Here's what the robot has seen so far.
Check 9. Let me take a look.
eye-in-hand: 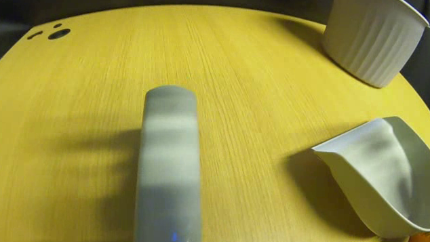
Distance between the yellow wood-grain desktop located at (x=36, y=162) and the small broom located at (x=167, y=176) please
Approx. 165 mm
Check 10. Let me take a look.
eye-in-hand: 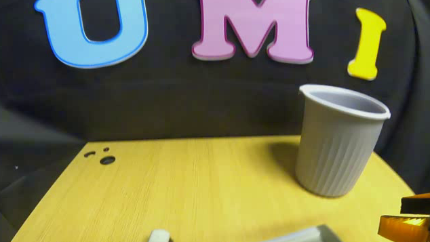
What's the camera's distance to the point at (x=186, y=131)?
Approx. 695 mm
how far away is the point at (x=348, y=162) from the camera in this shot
Approx. 406 mm
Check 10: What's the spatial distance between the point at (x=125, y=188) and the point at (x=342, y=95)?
Approx. 664 mm
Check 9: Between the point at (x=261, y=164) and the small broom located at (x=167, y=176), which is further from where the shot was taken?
The point at (x=261, y=164)
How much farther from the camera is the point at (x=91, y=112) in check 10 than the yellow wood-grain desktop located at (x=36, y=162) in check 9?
423 mm
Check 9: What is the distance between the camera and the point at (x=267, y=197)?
Approx. 185 mm
